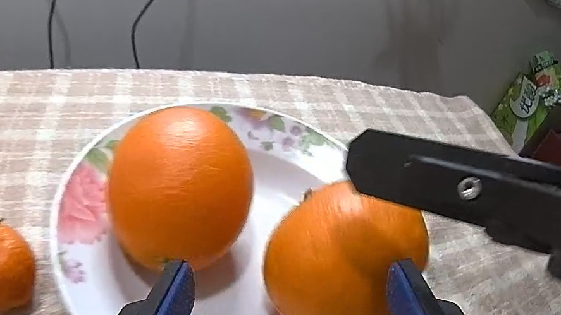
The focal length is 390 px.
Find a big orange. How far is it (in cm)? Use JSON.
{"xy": [179, 183], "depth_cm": 14.2}
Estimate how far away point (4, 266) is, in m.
0.12
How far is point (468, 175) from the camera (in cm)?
8.3
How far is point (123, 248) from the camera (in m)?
0.16
